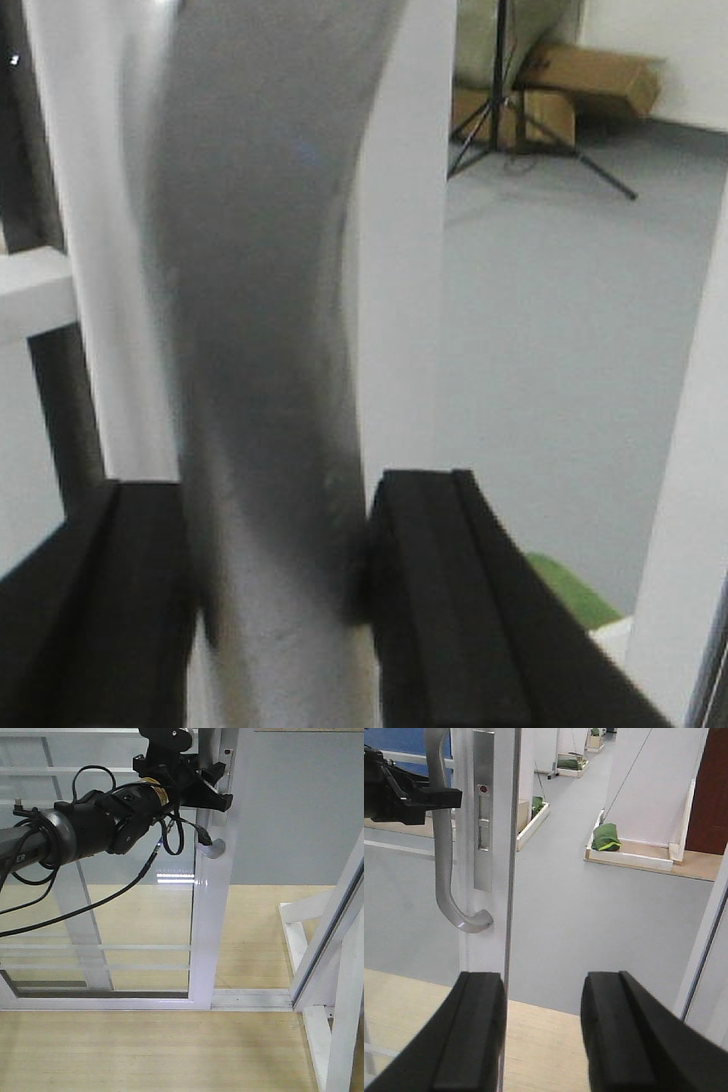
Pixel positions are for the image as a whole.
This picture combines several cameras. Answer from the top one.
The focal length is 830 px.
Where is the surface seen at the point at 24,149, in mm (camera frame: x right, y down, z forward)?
(-95, -60, 224)

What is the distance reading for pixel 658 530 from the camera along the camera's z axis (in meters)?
0.502

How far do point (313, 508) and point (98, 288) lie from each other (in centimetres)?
14.5

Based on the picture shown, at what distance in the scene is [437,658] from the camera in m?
0.078

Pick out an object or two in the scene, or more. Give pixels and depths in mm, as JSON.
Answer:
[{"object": "grey handle", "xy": [269, 321], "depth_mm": 84}]

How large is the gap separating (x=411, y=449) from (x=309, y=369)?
20.0cm

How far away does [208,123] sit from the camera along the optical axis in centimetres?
7.3

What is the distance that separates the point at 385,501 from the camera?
10.2 cm

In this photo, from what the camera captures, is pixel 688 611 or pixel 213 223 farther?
pixel 688 611

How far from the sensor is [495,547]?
96 mm

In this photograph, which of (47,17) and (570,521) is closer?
(47,17)

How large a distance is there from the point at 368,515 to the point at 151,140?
57mm

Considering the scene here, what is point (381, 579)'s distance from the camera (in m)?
0.101

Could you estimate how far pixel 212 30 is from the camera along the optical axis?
69 millimetres

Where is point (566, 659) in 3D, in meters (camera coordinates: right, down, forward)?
(0.018, 0.026, 0.079)

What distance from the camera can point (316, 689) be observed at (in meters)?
0.104

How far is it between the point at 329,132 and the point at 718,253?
0.382 meters

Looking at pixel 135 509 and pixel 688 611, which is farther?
pixel 688 611
